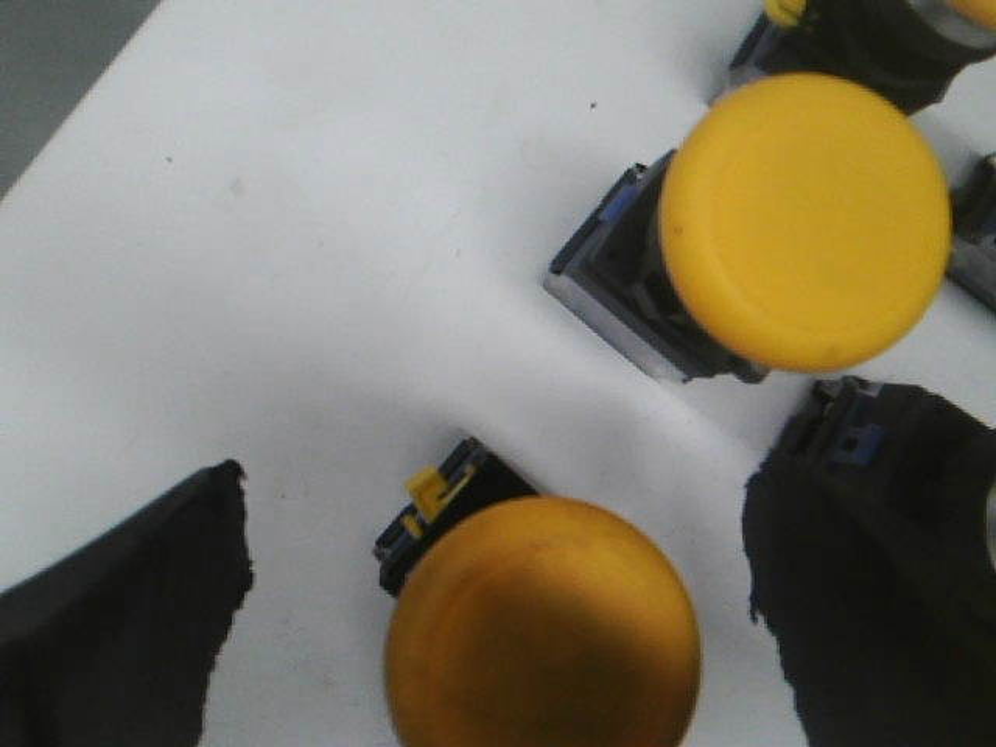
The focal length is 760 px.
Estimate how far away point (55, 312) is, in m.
0.16
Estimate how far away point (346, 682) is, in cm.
15.9
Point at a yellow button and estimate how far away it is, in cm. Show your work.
Location: (542, 634)
Endpoints: (391, 621), (696, 621)
Span in pixels = 696 - 391 = 305 px
Real span ~ 3.7 cm
Distance from the camera = focal length * real span / span in pixels = 760 * 3.7 / 305 = 9.2 cm
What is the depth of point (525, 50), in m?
0.17
